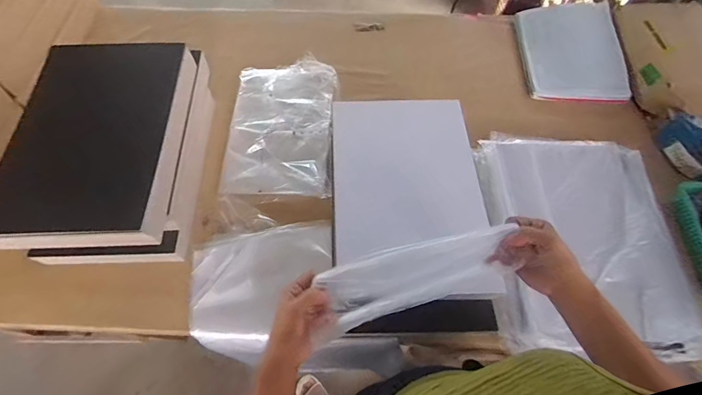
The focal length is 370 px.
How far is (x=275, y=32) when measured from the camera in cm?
111.1

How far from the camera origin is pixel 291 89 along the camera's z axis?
867 mm

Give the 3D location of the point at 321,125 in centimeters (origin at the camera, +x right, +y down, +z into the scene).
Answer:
(-6.6, -16.1, 81.9)

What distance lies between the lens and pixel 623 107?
2.902ft

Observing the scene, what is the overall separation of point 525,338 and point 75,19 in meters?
1.27

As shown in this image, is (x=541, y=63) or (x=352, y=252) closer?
(x=352, y=252)

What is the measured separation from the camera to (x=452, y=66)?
1035 millimetres

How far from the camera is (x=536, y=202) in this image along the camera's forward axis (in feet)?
2.46

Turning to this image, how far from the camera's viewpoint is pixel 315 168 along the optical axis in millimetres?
770

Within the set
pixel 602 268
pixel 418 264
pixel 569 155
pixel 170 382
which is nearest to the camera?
pixel 418 264

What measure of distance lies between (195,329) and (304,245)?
232 mm

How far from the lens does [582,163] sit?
791 mm

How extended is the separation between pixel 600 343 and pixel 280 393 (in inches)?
14.75

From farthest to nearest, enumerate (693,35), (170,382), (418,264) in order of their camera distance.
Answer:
(170,382) → (693,35) → (418,264)

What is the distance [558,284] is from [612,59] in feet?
2.53

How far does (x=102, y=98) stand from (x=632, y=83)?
118.9cm

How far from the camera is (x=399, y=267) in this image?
0.49 meters

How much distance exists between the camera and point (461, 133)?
0.73 m

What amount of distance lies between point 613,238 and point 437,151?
0.37 m

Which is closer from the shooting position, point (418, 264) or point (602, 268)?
point (418, 264)

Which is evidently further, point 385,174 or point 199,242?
point 385,174

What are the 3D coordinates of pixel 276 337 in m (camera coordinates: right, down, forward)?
(-0.086, 0.163, 0.433)

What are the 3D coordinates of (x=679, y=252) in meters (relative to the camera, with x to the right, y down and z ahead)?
(0.619, 0.103, 0.724)
